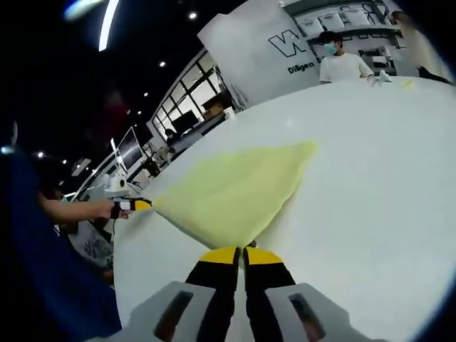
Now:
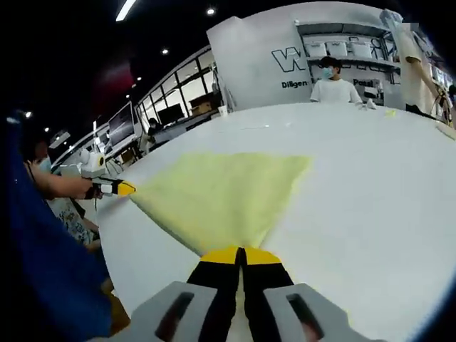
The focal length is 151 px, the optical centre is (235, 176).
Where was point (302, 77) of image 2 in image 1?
[306, 58]
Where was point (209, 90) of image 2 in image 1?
[218, 91]
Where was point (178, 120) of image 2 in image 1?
[193, 126]
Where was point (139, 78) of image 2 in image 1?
[145, 94]
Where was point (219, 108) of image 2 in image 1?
[225, 110]
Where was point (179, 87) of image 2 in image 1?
[188, 94]
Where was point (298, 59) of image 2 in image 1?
[298, 41]
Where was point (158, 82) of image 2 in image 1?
[166, 93]
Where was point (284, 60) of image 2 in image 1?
[284, 45]
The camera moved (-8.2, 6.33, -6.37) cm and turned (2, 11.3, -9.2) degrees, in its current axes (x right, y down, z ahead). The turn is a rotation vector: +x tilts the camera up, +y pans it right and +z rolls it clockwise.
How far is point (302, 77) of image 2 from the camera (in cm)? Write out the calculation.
Same point in image 1: (306, 58)
Lens distortion: too large to triangulate
Depth by eye: about 200.0 cm
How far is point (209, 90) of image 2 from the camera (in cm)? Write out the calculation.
Same point in image 1: (218, 91)
Lens distortion: too large to triangulate
Depth by eye: about 355.9 cm
